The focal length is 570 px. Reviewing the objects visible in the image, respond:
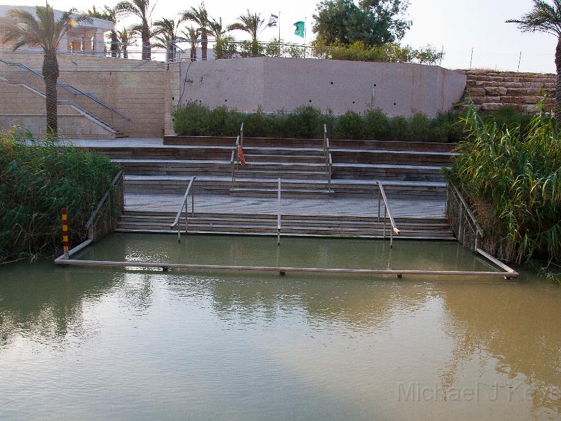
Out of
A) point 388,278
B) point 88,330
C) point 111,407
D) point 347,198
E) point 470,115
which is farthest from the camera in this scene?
point 347,198

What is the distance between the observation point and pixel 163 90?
22513 millimetres

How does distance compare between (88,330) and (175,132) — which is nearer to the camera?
(88,330)

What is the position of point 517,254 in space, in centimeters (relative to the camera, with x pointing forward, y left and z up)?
(981, -404, -75)

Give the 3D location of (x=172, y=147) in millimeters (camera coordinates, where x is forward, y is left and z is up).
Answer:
(16872, 3173, 1849)

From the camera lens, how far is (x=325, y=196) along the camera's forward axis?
14.2 m

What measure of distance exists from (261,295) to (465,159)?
4978 millimetres

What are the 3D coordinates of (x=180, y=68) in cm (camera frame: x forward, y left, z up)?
(2135, 373, 529)

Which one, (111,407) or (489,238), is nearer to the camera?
(111,407)

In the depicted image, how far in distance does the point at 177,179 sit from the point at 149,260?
17.5 ft

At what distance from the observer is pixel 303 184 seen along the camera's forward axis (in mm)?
14507

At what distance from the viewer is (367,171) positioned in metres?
16.2

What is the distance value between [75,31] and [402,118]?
2135 centimetres

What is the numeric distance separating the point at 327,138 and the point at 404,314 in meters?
10.4

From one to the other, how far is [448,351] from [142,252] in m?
5.73

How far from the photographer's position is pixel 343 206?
13220 millimetres

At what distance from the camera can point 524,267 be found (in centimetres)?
962

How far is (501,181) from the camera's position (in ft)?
31.2

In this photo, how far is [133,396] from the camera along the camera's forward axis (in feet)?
16.2

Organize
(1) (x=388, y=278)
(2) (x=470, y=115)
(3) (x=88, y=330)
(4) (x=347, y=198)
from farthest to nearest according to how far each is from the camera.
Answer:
(4) (x=347, y=198) → (2) (x=470, y=115) → (1) (x=388, y=278) → (3) (x=88, y=330)

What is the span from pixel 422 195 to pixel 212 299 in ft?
27.9

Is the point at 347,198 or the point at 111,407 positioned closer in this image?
the point at 111,407

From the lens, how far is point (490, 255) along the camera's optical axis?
10.1 meters
